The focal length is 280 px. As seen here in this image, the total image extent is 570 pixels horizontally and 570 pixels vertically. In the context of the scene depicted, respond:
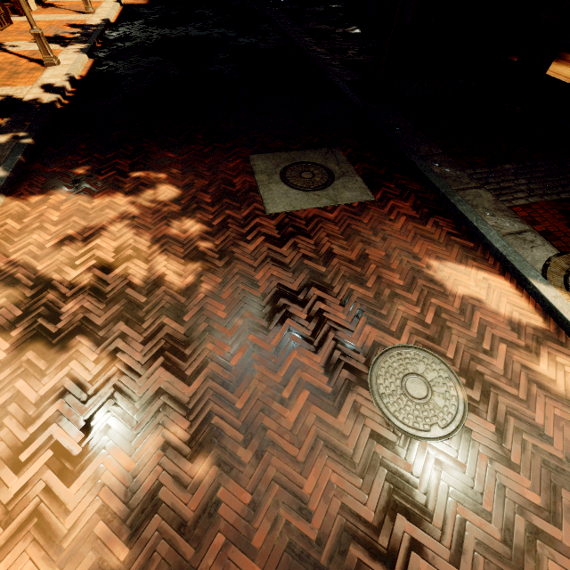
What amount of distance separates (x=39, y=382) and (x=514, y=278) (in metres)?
6.19

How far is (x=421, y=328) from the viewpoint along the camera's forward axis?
3.60 m

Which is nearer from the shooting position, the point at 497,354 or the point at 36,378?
the point at 36,378

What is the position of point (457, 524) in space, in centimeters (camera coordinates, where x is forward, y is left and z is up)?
(242, -147, -203)

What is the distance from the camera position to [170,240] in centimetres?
448

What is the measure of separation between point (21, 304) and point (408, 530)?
4962 millimetres

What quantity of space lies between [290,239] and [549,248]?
3963 millimetres

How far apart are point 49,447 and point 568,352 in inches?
227

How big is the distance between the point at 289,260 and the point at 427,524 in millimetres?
3235

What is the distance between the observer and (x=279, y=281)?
4008 mm

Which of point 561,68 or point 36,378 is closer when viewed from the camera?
point 36,378

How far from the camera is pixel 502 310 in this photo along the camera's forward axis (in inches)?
150

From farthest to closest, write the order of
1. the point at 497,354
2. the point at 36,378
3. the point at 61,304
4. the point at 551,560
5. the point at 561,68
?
the point at 561,68 → the point at 61,304 → the point at 497,354 → the point at 36,378 → the point at 551,560

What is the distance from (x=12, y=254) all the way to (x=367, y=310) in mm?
5206

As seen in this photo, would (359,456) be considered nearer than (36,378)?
Yes

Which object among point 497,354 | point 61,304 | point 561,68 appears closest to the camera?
point 497,354

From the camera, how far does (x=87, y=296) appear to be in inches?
149

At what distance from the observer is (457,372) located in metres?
3.25

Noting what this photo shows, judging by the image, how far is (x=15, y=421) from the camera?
9.29ft

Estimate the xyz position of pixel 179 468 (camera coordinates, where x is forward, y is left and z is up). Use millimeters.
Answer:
(2619, 970, -1690)

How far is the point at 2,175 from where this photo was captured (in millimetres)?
5188

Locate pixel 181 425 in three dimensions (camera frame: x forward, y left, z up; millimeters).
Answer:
(2844, 1035, -1400)

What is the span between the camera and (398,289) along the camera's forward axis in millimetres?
3982
